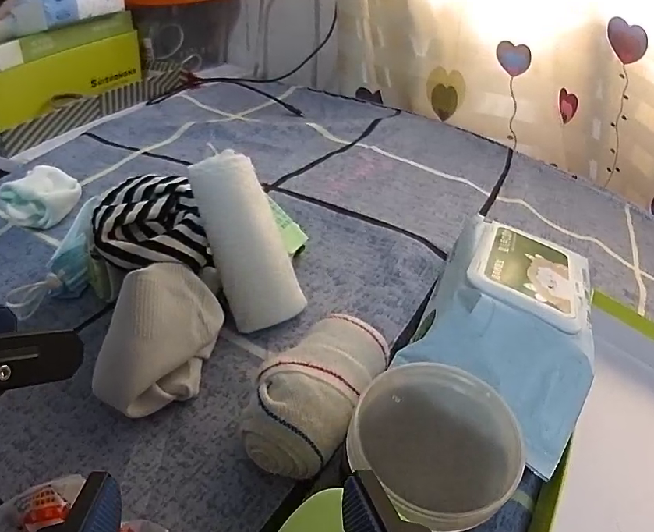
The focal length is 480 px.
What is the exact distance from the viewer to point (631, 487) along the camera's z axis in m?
0.215

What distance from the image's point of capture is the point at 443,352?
215 mm

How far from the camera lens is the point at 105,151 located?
0.470 m

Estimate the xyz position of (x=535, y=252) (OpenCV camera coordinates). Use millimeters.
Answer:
(123, -12, 263)

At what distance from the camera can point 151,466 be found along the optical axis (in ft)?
0.642

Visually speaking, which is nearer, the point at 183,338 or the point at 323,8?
the point at 183,338

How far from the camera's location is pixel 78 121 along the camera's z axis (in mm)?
552

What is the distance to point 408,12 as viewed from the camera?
60.6cm

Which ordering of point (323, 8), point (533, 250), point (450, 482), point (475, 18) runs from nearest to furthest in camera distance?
point (450, 482)
point (533, 250)
point (475, 18)
point (323, 8)

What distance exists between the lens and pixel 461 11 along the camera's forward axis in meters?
0.566

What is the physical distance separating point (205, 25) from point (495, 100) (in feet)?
1.670

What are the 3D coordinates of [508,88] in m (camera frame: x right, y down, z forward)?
(0.243, -0.237, 0.569)

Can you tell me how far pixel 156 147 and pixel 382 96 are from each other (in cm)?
34.1

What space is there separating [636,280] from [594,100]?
1.070ft

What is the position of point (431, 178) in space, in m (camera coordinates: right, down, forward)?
(0.108, -0.091, 0.478)

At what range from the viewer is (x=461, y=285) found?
0.761 ft

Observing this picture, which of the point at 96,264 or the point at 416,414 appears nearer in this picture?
the point at 416,414

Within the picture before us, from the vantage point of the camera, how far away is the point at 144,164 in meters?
0.445

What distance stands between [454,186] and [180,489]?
1.265 feet

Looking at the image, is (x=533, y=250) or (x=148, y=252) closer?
(x=148, y=252)

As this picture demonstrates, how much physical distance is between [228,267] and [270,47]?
68.3 cm

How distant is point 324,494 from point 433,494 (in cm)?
3.8

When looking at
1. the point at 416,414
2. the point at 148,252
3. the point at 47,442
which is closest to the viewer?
the point at 416,414
